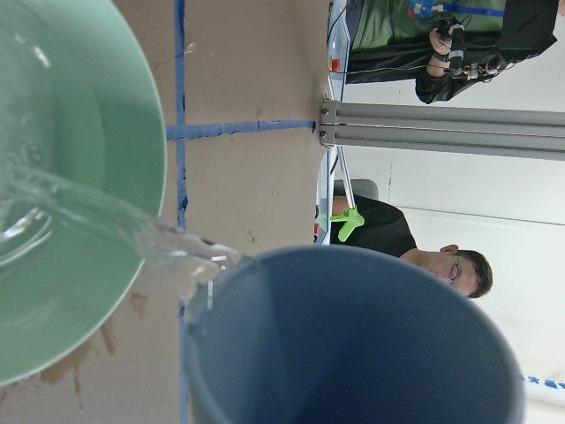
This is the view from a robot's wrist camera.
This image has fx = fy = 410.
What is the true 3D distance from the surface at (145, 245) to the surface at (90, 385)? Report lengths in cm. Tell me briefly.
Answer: Best guess: 8.1 centimeters.
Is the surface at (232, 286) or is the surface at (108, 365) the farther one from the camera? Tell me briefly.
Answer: The surface at (108, 365).
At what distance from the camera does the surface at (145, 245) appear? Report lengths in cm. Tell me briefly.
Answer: Looks like 19.8 centimeters.
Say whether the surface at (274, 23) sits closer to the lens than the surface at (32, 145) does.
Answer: no
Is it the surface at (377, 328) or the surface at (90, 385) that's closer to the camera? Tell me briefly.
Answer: The surface at (377, 328), I think.
